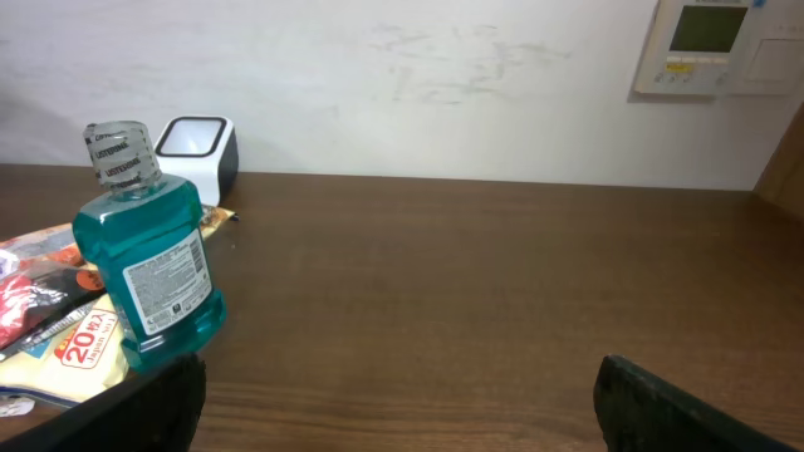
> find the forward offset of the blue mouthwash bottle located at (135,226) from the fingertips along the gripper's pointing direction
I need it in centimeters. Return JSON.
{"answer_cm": 14.8}
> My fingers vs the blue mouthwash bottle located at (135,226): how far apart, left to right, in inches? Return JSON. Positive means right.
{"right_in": -6.3}
